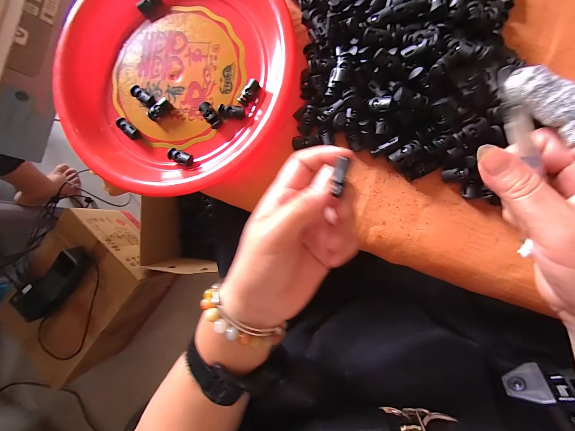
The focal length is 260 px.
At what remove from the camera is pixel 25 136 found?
1.427ft

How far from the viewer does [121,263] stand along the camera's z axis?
0.636m

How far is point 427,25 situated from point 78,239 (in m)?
0.809

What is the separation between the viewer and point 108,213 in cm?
76.3

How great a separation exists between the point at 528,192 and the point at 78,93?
410 millimetres

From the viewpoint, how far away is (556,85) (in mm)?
145

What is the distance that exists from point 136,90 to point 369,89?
24.5 centimetres

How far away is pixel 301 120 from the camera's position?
258 mm

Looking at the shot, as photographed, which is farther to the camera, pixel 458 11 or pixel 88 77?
pixel 88 77

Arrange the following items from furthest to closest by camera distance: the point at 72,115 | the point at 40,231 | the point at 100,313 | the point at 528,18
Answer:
the point at 40,231 > the point at 100,313 > the point at 72,115 > the point at 528,18

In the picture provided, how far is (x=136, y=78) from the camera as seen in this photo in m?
0.294

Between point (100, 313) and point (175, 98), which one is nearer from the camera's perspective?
point (175, 98)

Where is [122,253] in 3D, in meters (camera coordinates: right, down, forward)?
(-0.414, 0.095, 0.659)

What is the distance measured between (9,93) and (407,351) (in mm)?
676

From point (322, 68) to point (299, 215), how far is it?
160 mm

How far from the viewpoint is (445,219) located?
0.242m

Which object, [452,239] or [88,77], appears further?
[88,77]

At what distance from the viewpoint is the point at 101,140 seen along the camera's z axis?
0.960 feet

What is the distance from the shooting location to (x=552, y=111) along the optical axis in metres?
0.148

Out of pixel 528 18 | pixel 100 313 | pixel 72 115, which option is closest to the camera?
pixel 528 18

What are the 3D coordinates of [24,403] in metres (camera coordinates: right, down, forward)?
(-0.918, 0.655, 0.916)

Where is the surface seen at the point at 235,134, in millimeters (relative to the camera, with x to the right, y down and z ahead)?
(-54, -85, 277)

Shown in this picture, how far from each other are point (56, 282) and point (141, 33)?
657 mm
